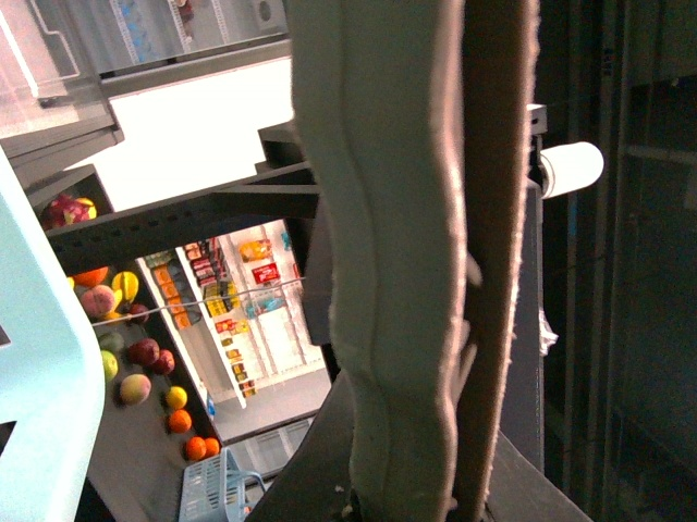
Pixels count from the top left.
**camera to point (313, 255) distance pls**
Around 27.0 centimetres

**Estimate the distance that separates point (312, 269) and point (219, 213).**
Around 40.0 centimetres

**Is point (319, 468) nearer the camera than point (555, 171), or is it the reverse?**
Point (319, 468)

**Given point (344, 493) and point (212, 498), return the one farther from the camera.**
Point (212, 498)

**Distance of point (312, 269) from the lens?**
Around 24.8 centimetres

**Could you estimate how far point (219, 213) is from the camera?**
Around 60.7 centimetres

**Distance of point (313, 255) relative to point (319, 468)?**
Around 20.5 centimetres

